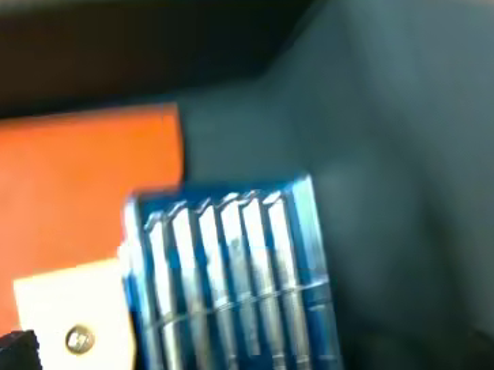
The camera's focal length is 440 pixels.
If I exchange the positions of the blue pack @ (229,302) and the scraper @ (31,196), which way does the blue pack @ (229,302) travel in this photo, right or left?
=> left
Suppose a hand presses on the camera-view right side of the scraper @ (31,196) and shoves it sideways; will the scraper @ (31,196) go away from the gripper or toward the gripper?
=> away from the gripper
